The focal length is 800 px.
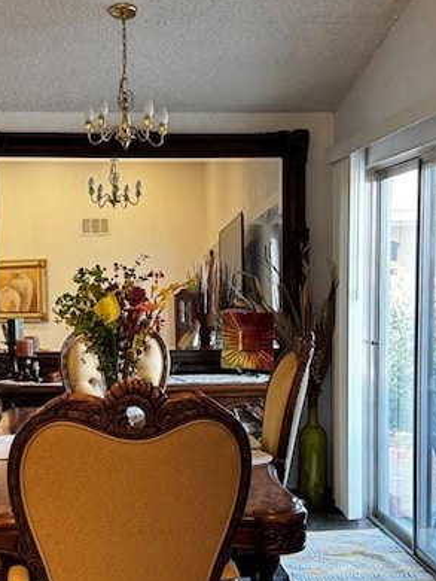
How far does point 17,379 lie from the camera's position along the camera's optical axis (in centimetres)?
461

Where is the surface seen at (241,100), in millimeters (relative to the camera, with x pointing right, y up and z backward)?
(131, 1096, -4749)

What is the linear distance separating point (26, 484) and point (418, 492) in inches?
105

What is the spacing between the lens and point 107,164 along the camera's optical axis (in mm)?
4796

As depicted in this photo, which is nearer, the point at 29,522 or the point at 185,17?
the point at 29,522

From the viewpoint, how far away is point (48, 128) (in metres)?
4.75

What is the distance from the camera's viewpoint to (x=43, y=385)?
14.7 ft

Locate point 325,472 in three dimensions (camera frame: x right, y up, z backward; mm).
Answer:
(634, -1090, -4749)

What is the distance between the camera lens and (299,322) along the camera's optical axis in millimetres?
4761

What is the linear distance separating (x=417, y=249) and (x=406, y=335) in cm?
46

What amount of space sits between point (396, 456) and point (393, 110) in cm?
180

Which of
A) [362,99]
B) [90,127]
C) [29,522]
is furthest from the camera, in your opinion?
[362,99]

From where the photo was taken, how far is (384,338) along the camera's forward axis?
446 cm

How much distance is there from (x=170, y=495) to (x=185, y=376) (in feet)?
9.95

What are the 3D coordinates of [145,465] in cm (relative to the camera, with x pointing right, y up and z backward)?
(-16, -39, -176)

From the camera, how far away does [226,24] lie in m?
3.94

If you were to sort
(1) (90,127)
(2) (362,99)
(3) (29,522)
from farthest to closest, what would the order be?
(2) (362,99)
(1) (90,127)
(3) (29,522)

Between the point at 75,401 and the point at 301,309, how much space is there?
3.12 m

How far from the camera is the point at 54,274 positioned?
186 inches

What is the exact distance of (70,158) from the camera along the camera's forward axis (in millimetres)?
4731

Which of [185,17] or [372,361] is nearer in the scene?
[185,17]

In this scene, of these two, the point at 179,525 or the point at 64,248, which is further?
the point at 64,248

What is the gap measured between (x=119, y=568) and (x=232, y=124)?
355cm
